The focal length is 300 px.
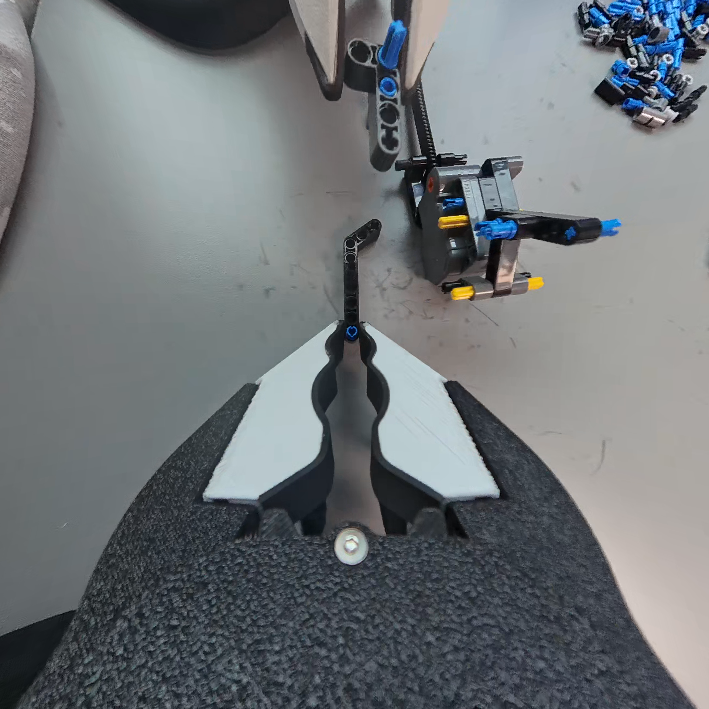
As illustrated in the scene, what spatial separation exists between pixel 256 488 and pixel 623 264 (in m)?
0.231

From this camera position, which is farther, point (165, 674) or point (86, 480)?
point (86, 480)

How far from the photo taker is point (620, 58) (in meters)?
0.198

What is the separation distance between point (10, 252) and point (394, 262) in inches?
7.49

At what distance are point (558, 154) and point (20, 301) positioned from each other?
1.002ft

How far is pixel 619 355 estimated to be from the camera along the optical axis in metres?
0.170

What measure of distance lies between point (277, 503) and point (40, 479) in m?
0.144

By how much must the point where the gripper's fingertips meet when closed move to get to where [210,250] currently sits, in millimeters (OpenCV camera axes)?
(-75, -40, 2)

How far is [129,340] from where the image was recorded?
0.145 meters

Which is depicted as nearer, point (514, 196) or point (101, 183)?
point (514, 196)

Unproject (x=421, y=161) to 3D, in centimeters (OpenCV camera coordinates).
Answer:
(3.6, -10.2, 15.7)

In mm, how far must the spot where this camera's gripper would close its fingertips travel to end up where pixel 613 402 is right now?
151

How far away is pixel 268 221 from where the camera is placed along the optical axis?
0.526 feet

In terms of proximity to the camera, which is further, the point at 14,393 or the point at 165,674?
the point at 14,393

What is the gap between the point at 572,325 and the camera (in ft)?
0.557

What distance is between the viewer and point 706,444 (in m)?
0.168

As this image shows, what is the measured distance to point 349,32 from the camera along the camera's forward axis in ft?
0.592

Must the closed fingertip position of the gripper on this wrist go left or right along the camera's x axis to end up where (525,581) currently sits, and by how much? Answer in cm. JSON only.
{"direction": "right", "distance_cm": 2.7}

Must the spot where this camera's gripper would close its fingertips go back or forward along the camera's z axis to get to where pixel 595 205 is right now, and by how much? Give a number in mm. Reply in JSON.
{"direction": "forward", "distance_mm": 29}

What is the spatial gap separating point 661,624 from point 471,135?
0.933 feet

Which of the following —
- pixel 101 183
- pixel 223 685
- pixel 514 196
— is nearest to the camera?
pixel 223 685

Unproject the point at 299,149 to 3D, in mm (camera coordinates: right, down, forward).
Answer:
(-31, -115, 167)

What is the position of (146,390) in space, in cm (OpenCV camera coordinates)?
(-10.0, 1.7, 14.3)

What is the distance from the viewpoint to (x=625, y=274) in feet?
0.582

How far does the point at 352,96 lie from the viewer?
0.574ft

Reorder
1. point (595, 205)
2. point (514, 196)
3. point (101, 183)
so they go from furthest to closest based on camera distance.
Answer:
point (595, 205) > point (101, 183) > point (514, 196)

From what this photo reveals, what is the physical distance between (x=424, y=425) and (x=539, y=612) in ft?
0.138
